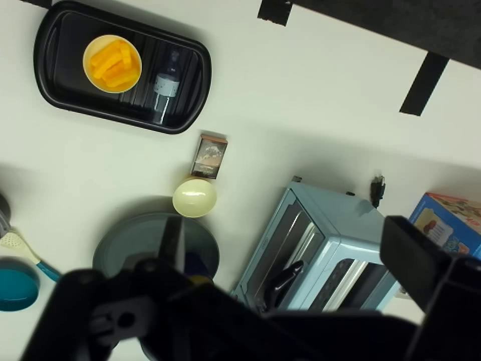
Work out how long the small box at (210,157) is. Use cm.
8.7 cm.

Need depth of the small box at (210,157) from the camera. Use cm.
65.8 cm.

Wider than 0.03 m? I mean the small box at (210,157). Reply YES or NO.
YES.

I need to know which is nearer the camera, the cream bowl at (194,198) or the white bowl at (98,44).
The white bowl.

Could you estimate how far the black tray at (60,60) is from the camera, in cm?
54.6 cm.

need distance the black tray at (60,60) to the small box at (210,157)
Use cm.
28.4 cm.

